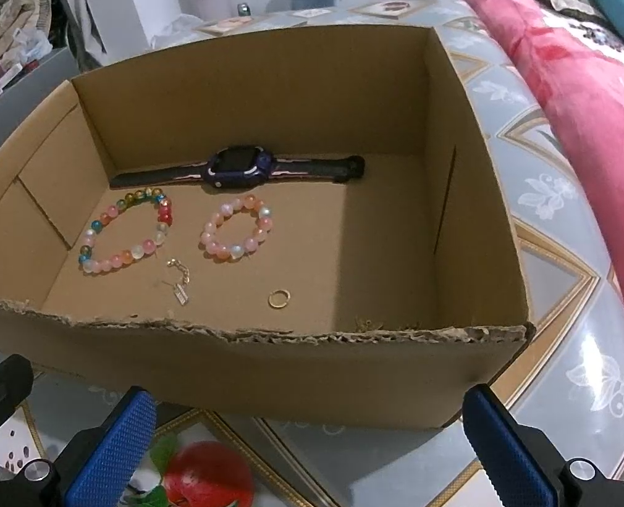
Question: What's the straight distance from the dark watch seen at (238, 166) over to the open cardboard box seen at (238, 368), in centimeters? Number only.
Answer: 21.1

Question: Measure point (351, 301) to point (546, 326), straight line. Use centimeters. Number only.
Answer: 12.0

Question: The dark watch seen at (238, 166) is how far from the camera, in centimeters? Number only.
Answer: 29.5

